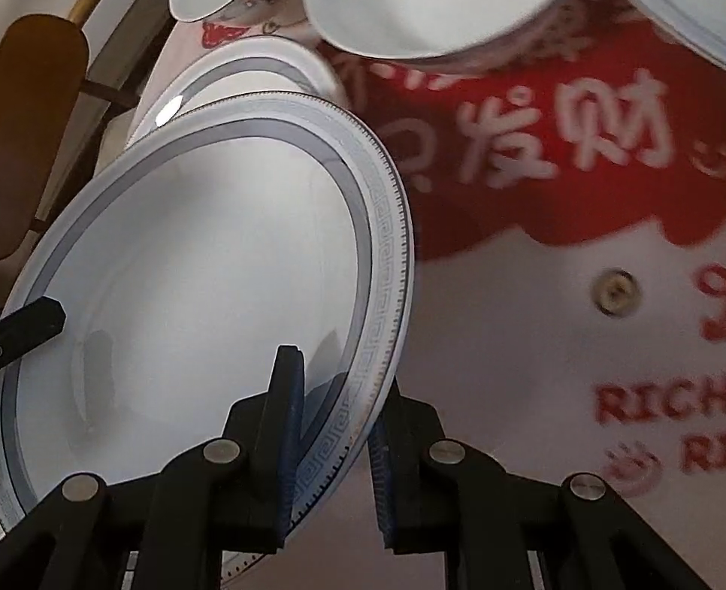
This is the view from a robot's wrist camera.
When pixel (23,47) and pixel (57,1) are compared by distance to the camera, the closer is pixel (23,47).
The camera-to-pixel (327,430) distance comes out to 10.2 centimetres.
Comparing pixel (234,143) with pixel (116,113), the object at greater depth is pixel (116,113).
